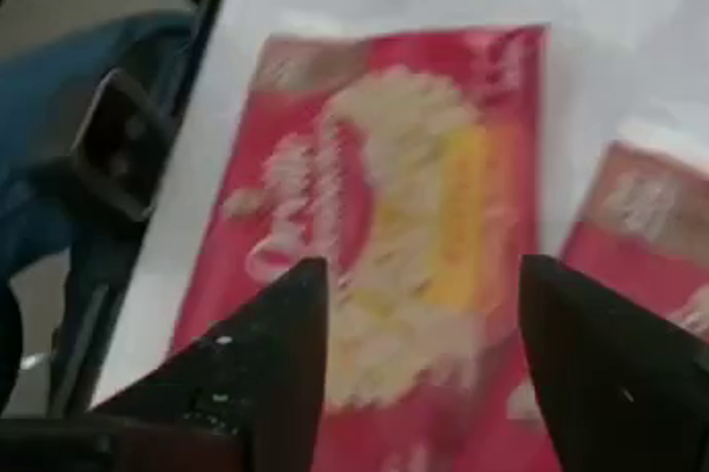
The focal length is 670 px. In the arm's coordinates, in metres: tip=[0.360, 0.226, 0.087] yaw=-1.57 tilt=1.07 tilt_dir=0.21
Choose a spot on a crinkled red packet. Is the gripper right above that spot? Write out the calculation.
Crinkled red packet: at (396, 208)
Going straight down, the gripper lands at: (497, 402)
Offset right in the picture ≈ -0.023 m
Offset up in the picture ≈ 0.061 m
Picture right, in the arm's axes = (cos(yaw), sin(yaw)) = (cos(-1.57), sin(-1.57)) = (0.001, -1.000)
Picture up, in the arm's axes = (-sin(yaw), cos(yaw)) = (1.000, 0.001)
Move = offset right × picture right + offset up × picture up = -0.023 × (0.001, -1.000) + 0.061 × (1.000, 0.001) = (0.061, 0.023) m
New position = tip + move = (0.360, 0.226) + (0.061, 0.023) = (0.421, 0.249) m
Length of the move = √(0.061² + 0.023²) = 0.065 m
Lined up (within 0.02 m)? 0.065 ≥ 0.02, so no
